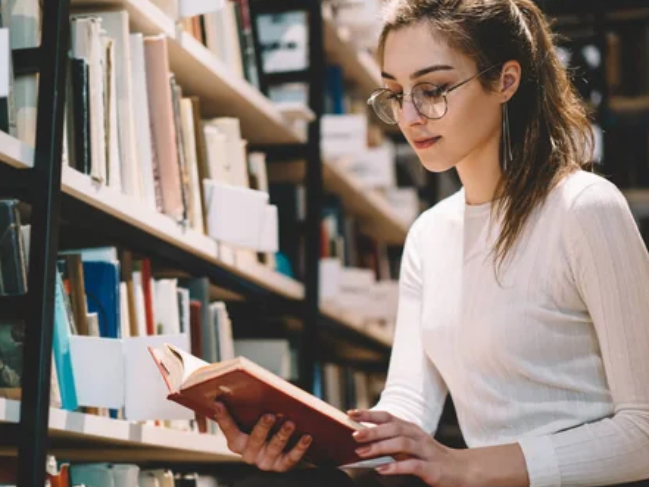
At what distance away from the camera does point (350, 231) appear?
11.1ft

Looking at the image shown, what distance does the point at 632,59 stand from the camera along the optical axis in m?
3.92

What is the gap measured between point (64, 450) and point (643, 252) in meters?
1.18

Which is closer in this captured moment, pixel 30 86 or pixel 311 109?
pixel 30 86

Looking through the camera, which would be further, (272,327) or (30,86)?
(272,327)

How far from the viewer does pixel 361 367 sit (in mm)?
4004

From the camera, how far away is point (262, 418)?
1297 mm

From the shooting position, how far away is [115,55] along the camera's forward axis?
1888 millimetres

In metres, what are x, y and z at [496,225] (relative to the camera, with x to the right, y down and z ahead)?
(0.24, -0.02, 1.50)

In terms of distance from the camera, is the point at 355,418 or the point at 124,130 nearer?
the point at 355,418

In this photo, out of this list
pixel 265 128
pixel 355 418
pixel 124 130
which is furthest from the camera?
pixel 265 128

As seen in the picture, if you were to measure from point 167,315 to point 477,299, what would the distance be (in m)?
0.76

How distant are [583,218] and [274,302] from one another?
1390mm

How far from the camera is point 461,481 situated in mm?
1212

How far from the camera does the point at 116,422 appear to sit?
68.2 inches

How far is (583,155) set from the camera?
1.51m

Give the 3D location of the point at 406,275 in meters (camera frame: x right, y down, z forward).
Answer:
(0.13, 0.05, 1.69)

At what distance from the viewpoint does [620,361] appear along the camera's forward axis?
1.26 m

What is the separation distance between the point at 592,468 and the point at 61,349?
2.58ft

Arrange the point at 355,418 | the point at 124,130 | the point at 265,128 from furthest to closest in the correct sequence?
1. the point at 265,128
2. the point at 124,130
3. the point at 355,418

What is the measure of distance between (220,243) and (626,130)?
2.14m

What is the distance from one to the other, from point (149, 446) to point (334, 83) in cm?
168

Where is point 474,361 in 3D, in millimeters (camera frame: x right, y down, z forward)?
(199, 156, 1433)
